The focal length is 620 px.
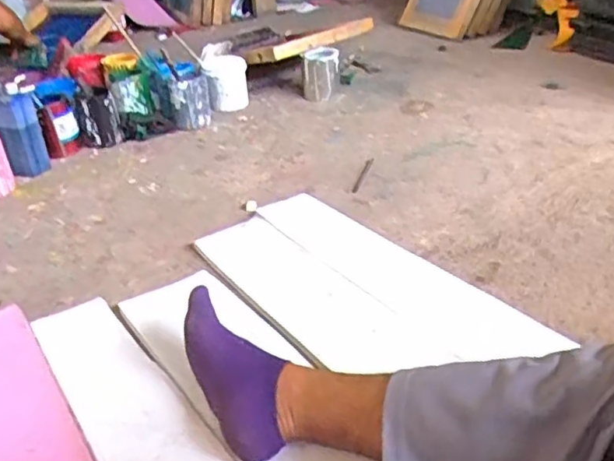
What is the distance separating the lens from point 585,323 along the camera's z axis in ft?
2.857

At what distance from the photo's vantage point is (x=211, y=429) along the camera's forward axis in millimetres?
740

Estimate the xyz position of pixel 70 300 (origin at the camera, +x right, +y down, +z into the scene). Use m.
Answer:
(-0.375, 0.110, 0.980)

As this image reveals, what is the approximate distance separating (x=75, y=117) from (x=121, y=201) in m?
0.281

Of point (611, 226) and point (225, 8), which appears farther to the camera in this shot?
point (225, 8)

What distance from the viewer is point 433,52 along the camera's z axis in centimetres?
170.4

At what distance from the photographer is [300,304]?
917 mm

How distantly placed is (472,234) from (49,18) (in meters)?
1.512

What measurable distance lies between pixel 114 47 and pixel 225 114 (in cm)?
56.2

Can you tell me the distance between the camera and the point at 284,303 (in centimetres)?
92.1

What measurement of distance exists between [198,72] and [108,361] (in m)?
0.847

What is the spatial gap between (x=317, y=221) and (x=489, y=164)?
39.1 cm

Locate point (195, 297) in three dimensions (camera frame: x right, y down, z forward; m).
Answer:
(-0.142, 0.086, 0.788)

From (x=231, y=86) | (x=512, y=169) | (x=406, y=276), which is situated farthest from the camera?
(x=231, y=86)

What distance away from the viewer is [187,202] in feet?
3.789

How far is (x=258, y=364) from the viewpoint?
73.8cm

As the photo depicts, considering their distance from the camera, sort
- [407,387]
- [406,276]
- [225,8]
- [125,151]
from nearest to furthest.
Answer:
[407,387] → [406,276] → [125,151] → [225,8]

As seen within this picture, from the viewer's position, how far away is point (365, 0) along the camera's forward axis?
2.225 meters

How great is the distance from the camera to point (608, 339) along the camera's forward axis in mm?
837

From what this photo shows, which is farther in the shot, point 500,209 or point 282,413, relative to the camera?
point 500,209

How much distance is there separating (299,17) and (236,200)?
1263 millimetres

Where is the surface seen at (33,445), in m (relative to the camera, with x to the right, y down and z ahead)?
(-0.320, 0.252, 0.727)
